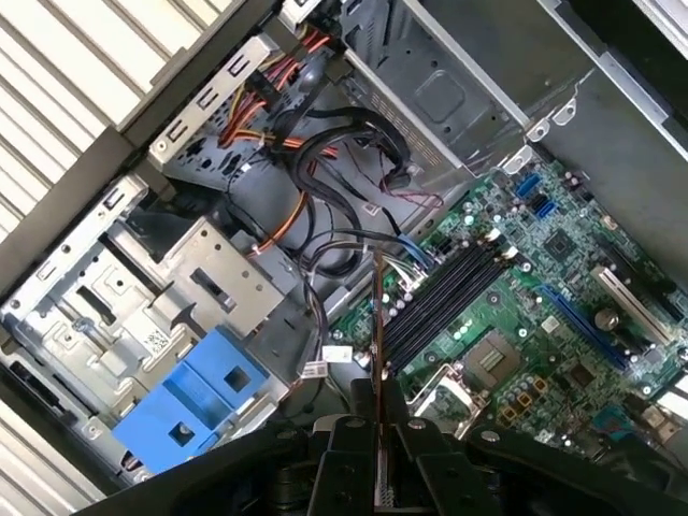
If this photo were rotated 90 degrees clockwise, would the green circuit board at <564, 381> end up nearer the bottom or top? Bottom
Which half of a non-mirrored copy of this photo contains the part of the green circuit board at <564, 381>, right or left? Right
